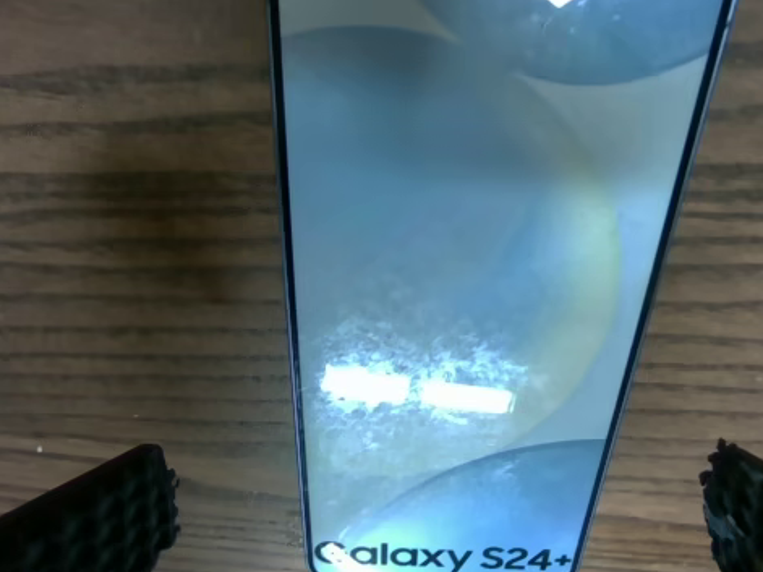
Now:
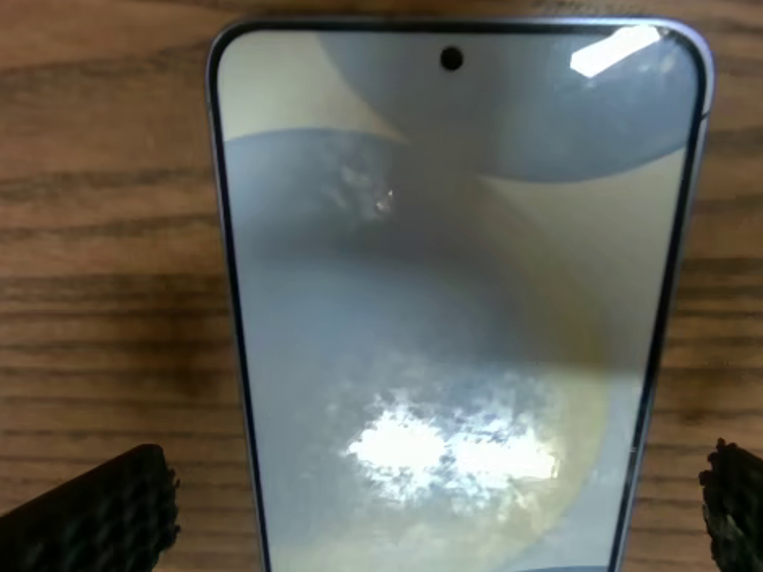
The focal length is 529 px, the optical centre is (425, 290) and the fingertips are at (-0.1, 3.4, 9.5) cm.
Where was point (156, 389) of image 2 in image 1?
[193, 286]
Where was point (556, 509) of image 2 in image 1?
[565, 391]
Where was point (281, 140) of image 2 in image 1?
[337, 36]
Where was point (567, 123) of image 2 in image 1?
[605, 27]
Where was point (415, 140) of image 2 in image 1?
[465, 39]
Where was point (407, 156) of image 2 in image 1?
[457, 55]
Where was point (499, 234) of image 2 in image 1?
[534, 133]
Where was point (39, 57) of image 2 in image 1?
out of view
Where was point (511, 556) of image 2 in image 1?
[523, 431]
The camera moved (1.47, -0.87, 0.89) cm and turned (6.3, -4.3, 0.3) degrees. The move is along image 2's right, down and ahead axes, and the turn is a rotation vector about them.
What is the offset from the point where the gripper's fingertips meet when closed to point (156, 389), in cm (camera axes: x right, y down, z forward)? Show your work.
Same point in image 1: (193, 286)
Lens distortion: small
Corrected for the turn = (193, 286) rotated by (-6.3, 4.3, -0.3) degrees = (238, 345)
Disparity in x = 238 − 156 = 82 px
Pixels from centre = 238 − 425 = -187 px
Depth = (focal length × move right − pixels from centre × move ahead) ÷ disparity = (529 × 1.47 − (-187) × 0.89) ÷ 82 = (777.63 − (-166.43)) ÷ 82 = 944.06 ÷ 82 = 11.5 cm
Right of the camera = (x − centre x) × depth ÷ focal length = (156 − 425) × 11.5 ÷ 529 = -5.8 cm
Down from the camera = (y − centre y) × depth ÷ focal length = (389 − 290) × 11.5 ÷ 529 = 2.2 cm
From the fingertips = (right, down, depth) − fingertips = (-5.8, 2.2, 11.5) − (-0.1, 3.4, 9.5) = (-5.7, -1.2, 2.0) cm
Would closing now pinch that exact spot? no
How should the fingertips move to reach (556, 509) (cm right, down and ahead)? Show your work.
Same point in image 1: (565, 391)
Lens distortion: small
Corrected for the turn = (565, 391) rotated by (-6.3, 4.3, -0.3) degrees = (614, 455)
Disparity in x = 614 − 556 = 58 px
Pixels from centre = 614 − 425 = 189 px
Depth = (focal length × move right − pixels from centre × move ahead) ÷ disparity = (529 × 1.47 − 189 × 0.89) ÷ 58 = (777.63 − 168.21) ÷ 58 = 609.42 ÷ 58 = 10.5 cm
Right of the camera = (x − centre x) × depth ÷ focal length = (556 − 425) × 10.5 ÷ 529 = 2.6 cm
Down from the camera = (y − centre y) × depth ÷ focal length = (509 − 290) × 10.5 ÷ 529 = 4.3 cm
From the fingertips = (right, down, depth) − fingertips = (2.6, 4.3, 10.5) − (-0.1, 3.4, 9.5) = (2.7, 0.9, 1.0) cm
Would closing now pinch that exact spot? maybe
